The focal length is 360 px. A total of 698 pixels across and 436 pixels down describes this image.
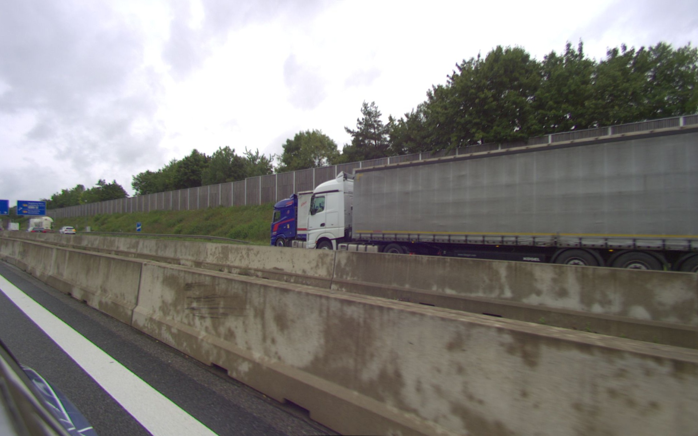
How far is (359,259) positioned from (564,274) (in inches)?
149

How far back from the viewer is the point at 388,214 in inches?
594

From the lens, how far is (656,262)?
475 centimetres

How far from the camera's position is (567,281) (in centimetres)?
515

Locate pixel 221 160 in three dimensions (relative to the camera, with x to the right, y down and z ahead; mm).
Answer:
(-21865, -9860, 65212)

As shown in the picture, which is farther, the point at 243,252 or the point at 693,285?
the point at 243,252

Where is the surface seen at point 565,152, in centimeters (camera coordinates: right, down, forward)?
(621, -176, 1015)

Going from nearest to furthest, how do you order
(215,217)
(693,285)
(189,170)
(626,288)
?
1. (693,285)
2. (626,288)
3. (215,217)
4. (189,170)

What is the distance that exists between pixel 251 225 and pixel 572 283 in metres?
44.1

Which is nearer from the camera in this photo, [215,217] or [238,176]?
[215,217]

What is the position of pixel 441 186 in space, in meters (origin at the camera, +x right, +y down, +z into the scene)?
(3.38, -1.03, 12.49)

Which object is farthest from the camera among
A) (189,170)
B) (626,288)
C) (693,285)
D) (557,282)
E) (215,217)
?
(189,170)

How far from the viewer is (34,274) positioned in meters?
10.2

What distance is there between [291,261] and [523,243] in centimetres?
701

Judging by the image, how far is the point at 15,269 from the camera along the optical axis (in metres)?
11.8

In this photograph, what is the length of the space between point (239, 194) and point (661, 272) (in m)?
59.5

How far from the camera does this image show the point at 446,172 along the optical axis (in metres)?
12.4

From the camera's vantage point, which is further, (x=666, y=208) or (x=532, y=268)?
(x=666, y=208)

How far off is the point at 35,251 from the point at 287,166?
146 ft

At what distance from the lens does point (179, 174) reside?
74.3m

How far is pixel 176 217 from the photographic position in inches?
2692

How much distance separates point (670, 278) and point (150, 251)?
16102 mm

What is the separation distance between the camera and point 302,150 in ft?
163
